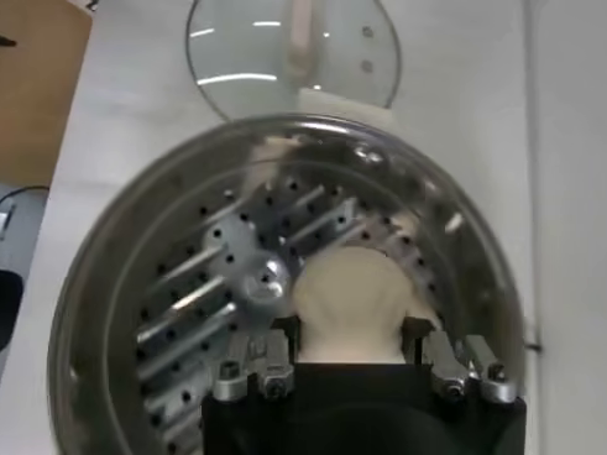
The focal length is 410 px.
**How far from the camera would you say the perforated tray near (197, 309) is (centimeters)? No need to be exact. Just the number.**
32

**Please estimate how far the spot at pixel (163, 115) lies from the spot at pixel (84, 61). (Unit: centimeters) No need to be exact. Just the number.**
12

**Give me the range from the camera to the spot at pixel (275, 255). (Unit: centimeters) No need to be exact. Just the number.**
33

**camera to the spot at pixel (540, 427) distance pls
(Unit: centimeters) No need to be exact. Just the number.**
47

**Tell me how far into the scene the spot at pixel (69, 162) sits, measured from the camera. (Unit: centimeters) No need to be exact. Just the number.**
50

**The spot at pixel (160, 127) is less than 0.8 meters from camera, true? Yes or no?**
yes

